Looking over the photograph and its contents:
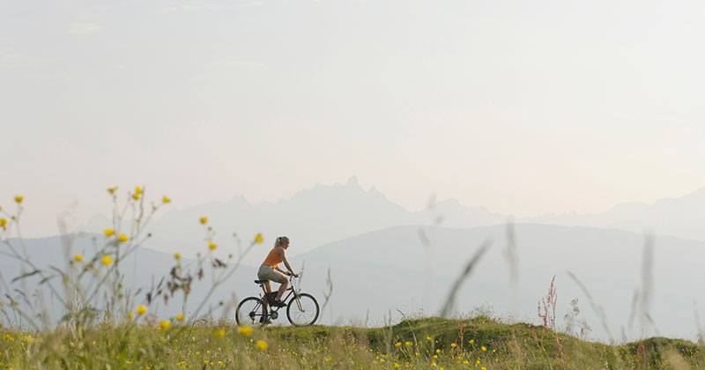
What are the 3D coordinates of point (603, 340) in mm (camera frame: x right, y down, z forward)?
(4962, 3079, 27937)

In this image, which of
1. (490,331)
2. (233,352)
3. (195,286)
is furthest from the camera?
(490,331)

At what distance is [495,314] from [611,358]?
832 cm

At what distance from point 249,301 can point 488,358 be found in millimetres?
15355

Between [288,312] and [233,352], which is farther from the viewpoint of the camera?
[288,312]

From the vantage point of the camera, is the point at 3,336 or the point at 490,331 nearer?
the point at 3,336

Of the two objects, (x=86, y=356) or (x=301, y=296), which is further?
(x=301, y=296)

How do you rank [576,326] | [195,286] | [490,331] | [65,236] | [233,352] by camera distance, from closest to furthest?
1. [195,286]
2. [65,236]
3. [576,326]
4. [233,352]
5. [490,331]

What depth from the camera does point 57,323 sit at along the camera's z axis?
6.76 m

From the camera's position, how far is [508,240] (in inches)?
249

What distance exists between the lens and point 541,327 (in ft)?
96.5

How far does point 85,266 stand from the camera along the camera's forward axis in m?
6.80

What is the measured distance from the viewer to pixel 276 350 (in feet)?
19.4

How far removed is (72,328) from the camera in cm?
734

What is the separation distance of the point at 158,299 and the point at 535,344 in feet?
65.7

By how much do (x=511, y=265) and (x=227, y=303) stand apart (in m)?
1.33

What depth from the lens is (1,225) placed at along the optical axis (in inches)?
328

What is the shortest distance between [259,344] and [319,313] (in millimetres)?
29242

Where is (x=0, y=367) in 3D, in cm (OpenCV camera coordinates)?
(-312, 162, 1250)

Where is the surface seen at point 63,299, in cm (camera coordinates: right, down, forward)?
(-154, 61, 752)

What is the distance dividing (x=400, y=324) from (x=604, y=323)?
82.2 ft

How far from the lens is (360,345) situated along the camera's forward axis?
6629 mm

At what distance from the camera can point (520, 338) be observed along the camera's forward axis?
26031 mm
